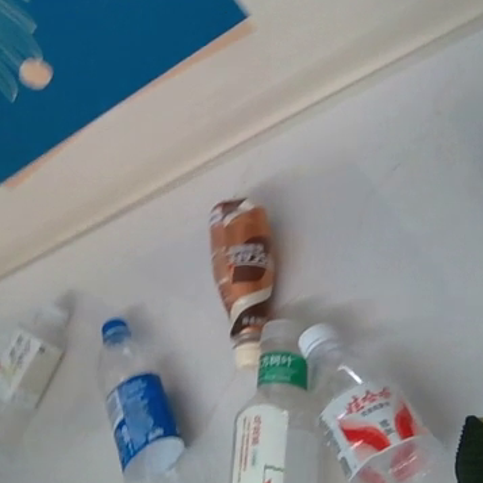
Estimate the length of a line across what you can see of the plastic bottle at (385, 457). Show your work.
Physical span: about 5.9 cm
Opposite edges: (348, 477), (431, 434)
Apparent span = sqrt((431 - 348)^2 + (477 - 434)^2) = 93 px
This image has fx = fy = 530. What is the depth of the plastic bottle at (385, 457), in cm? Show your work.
Depth = focal length * physical span / apparent span = 530 * 5.9 / 93 = 33.6 cm
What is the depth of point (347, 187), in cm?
52.3
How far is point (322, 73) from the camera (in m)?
0.59
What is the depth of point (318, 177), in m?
0.55
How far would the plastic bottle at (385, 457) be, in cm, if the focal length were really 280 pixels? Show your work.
Depth = focal length * physical span / apparent span = 280 * 5.9 / 93 = 17.8 cm
